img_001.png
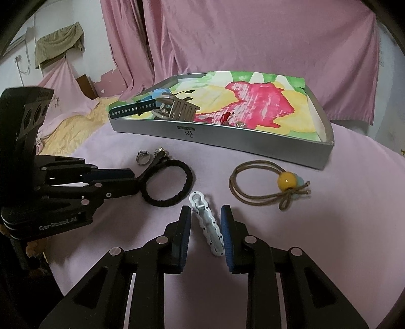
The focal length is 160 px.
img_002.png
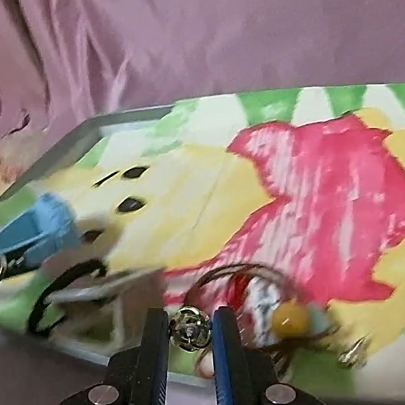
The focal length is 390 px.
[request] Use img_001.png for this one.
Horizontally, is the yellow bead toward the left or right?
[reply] right
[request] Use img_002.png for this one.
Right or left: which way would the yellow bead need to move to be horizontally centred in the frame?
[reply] left
